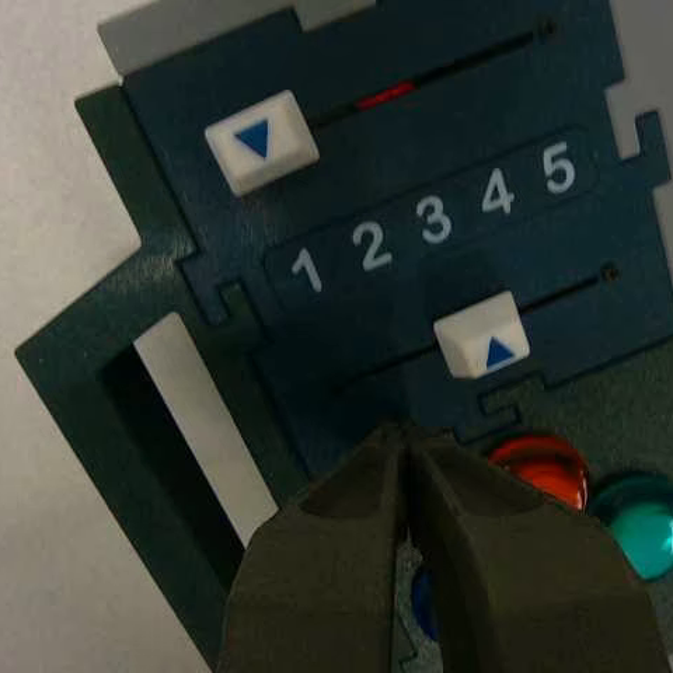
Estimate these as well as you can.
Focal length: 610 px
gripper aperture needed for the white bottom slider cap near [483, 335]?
0.7 inches
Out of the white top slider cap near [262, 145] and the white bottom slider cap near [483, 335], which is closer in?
the white top slider cap
